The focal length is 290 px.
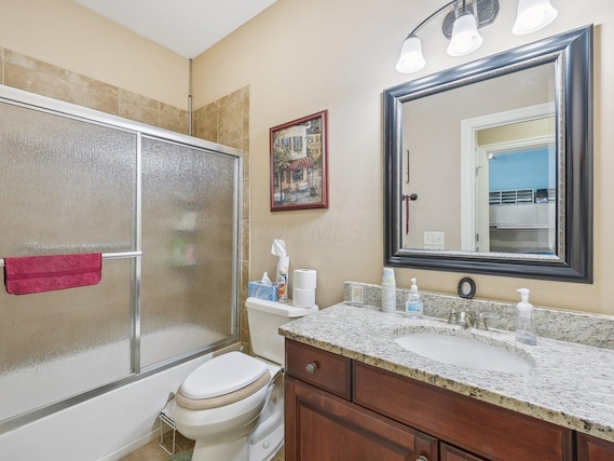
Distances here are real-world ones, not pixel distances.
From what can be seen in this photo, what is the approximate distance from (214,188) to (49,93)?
41.6 inches

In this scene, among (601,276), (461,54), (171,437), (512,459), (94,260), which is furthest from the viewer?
(171,437)

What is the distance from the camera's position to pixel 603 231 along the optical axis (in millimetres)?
950

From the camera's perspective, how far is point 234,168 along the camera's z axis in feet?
6.54

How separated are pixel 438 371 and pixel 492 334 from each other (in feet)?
1.31

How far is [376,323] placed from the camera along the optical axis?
1.13 meters

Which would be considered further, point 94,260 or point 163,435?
point 163,435

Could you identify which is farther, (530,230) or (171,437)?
(171,437)

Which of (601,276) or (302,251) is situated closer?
(601,276)

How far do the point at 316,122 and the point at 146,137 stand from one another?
93cm

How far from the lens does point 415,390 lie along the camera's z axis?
2.53 ft

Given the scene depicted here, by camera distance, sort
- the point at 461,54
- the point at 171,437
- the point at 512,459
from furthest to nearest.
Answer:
1. the point at 171,437
2. the point at 461,54
3. the point at 512,459

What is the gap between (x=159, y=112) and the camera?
2171 millimetres

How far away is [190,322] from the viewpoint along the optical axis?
1781mm

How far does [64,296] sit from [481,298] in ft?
5.82

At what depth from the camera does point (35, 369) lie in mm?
1219

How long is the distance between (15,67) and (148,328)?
1590 mm

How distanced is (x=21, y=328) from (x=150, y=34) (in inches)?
78.7

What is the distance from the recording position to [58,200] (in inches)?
49.2

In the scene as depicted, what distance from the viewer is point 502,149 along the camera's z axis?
110 centimetres

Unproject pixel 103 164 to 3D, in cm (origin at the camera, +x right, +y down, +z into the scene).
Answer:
(-100, -32, 138)

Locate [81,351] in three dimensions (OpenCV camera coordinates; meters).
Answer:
(-1.08, 0.58, 1.35)

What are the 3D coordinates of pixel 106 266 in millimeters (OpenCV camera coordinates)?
(-998, 176, 1402)
